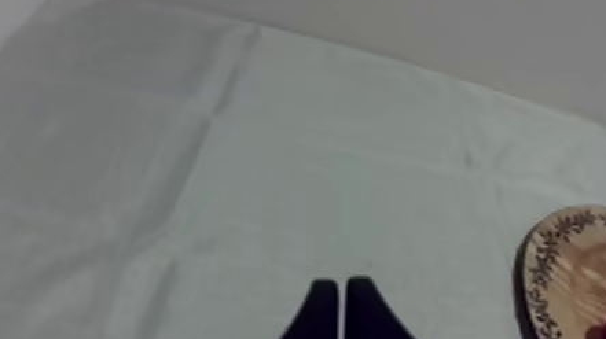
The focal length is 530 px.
pixel x=390, y=122 depth	55.4 centimetres.
pixel x=297, y=11 ↔ pixel x=390, y=122 distance	20.8 centimetres.
pixel x=375, y=203-pixel x=297, y=11 closer to camera	Pixel x=375, y=203.
depth difference (pixel x=212, y=26 farther than pixel x=220, y=220)	23.6 centimetres.
